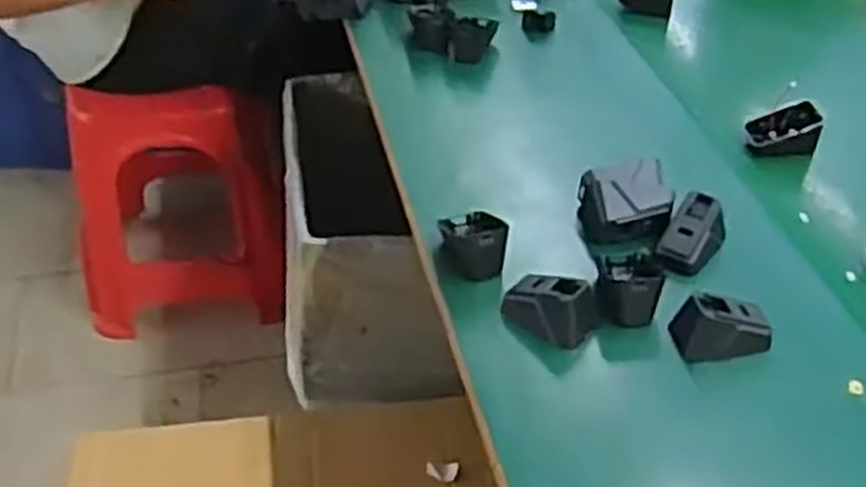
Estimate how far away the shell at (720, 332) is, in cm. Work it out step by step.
Opposite edges: (667, 327), (771, 327)
Real size ≈ 7.5 cm
Apparent size = 771 − 667 = 104 px
Focal length ≈ 900 px
Depth = focal length × real size / apparent size = 900 × 7.5 / 104 = 64.9 cm
